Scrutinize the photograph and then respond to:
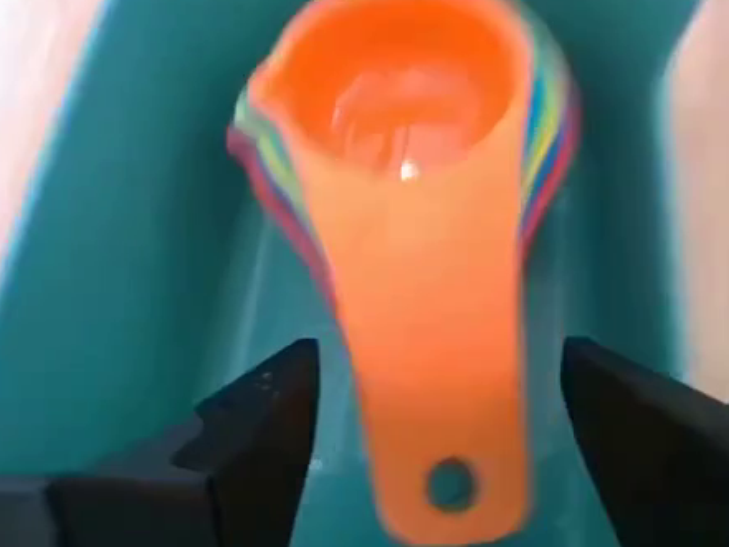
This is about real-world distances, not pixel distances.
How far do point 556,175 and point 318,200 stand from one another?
2.31 inches

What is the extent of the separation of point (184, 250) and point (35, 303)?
0.167 ft

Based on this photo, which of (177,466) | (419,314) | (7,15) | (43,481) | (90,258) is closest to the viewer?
(43,481)

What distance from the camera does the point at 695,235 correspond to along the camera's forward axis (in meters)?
0.172

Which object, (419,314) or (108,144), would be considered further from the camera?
(108,144)

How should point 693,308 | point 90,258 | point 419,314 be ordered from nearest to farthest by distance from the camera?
point 419,314 < point 90,258 < point 693,308

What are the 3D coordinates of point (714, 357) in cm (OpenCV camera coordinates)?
(10.8, 2.6, 15.8)

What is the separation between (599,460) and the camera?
0.292ft

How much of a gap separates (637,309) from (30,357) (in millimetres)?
143

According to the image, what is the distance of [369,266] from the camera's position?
0.371 ft

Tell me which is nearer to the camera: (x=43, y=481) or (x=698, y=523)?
(x=43, y=481)

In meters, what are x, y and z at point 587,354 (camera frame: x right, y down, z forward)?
(0.040, 0.015, 0.094)

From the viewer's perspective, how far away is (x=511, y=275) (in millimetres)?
108

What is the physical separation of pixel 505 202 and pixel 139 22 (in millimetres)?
105

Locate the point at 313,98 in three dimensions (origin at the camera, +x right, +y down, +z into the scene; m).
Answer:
(-0.013, -0.045, 0.137)

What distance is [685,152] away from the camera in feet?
0.599

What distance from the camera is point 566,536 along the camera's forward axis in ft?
0.477

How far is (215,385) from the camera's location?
174 mm

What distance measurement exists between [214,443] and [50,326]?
0.228ft

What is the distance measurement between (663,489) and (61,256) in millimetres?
124

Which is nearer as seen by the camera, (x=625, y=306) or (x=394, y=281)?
(x=394, y=281)

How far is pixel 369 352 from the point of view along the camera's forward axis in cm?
10.8

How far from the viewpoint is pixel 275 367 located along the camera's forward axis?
0.092 metres
